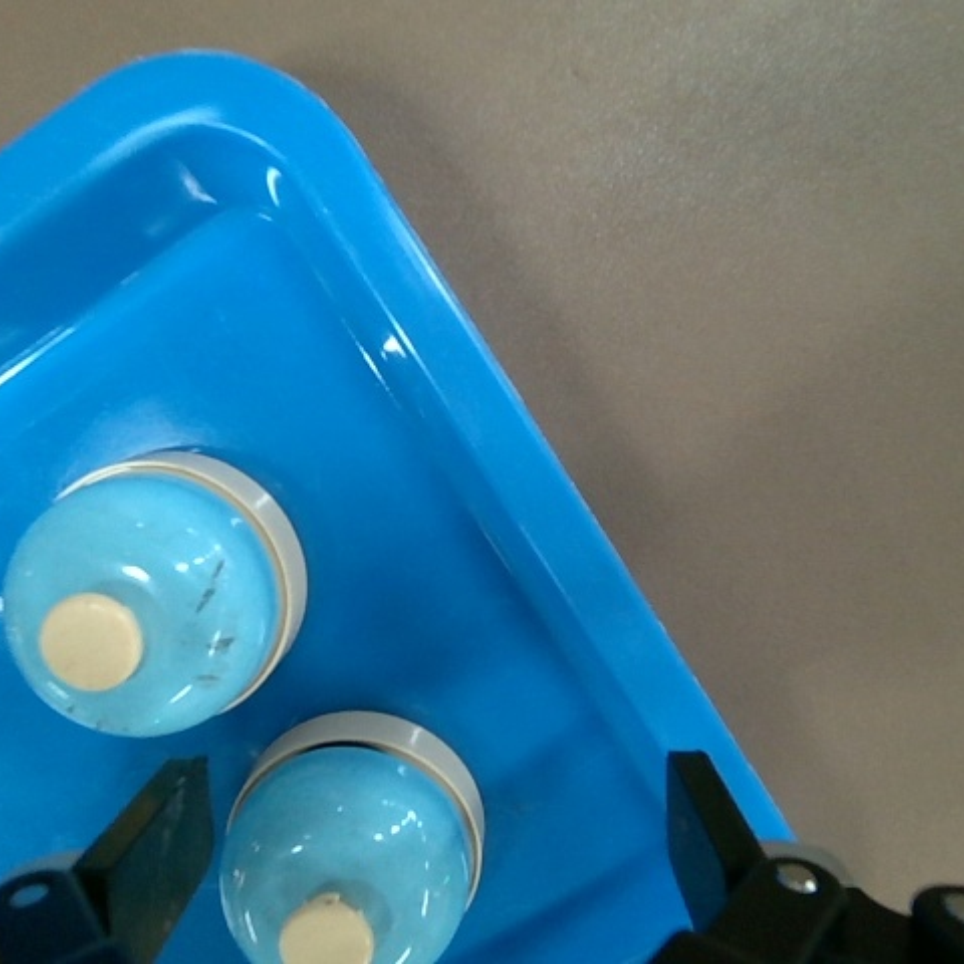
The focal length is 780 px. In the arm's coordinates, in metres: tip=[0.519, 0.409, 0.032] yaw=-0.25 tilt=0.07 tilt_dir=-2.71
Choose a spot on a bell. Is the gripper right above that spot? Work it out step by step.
Bell: at (354, 854)
Where the gripper would land: (451, 698)
Error right in the image ≈ -0.018 m
Error up in the image ≈ -0.020 m
Image right, in the arm's axes = (cos(yaw), sin(yaw)) = (cos(-0.25), sin(-0.25)) = (0.969, -0.247)
Image up, in the arm's axes = (-sin(yaw), cos(yaw)) = (0.247, 0.969)
Move = error right × image right + error up × image up = -0.018 × (0.969, -0.247) + (-0.020) × (0.247, 0.969) = (-0.022, -0.015) m
Goal = tip + move = (0.519, 0.409) + (-0.022, -0.015) = (0.497, 0.394) m
Distance to move = √((-0.022)² + (-0.015)²) = 0.027 m
Lined up (within 0.02 m)? 0.027 ≥ 0.02, so no
